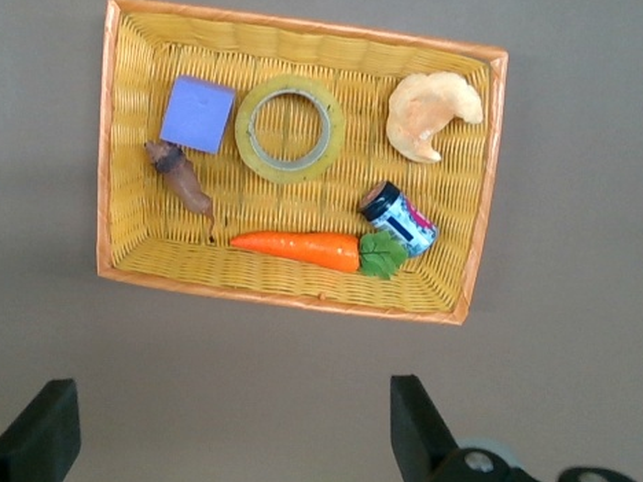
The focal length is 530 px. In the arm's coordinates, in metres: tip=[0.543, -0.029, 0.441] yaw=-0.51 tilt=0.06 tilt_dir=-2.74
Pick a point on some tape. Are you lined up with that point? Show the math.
Tape: pixel (285, 172)
Going straight down, the gripper lands at: (271, 182)
Error right in the image: about 0.016 m
Error up in the image: about 0.016 m
Image right, in the arm's axes = (cos(yaw), sin(yaw)) = (cos(-0.51), sin(-0.51)) = (0.873, -0.488)
Image up, in the arm's axes = (-sin(yaw), cos(yaw)) = (0.488, 0.873)
Move = error right * image right + error up * image up = 0.016 * (0.873, -0.488) + 0.016 * (0.488, 0.873) = (0.022, 0.006) m
Target = tip + move = (0.543, -0.029) + (0.022, 0.006) = (0.565, -0.023) m
Length of the move = sqrt(0.022^2 + 0.006^2) = 0.023 m
Lined up (within 0.02 m)? 0.023 >= 0.02, so no
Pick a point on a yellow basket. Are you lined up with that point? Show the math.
Yellow basket: pixel (155, 245)
Going straight down, the gripper lands at: (271, 182)
Error right in the image: about -0.129 m
Error up in the image: about -0.067 m
Image right, in the arm's axes = (cos(yaw), sin(yaw)) = (cos(-0.51), sin(-0.51)) = (0.873, -0.488)
Image up, in the arm's axes = (-sin(yaw), cos(yaw)) = (0.488, 0.873)
Move = error right * image right + error up * image up = -0.129 * (0.873, -0.488) + (-0.067) * (0.488, 0.873) = (-0.145, 0.004) m
Target = tip + move = (0.543, -0.029) + (-0.145, 0.004) = (0.398, -0.025) m
Length of the move = sqrt((-0.145)^2 + 0.004^2) = 0.145 m
Lined up (within 0.02 m)? 0.145 >= 0.02, so no
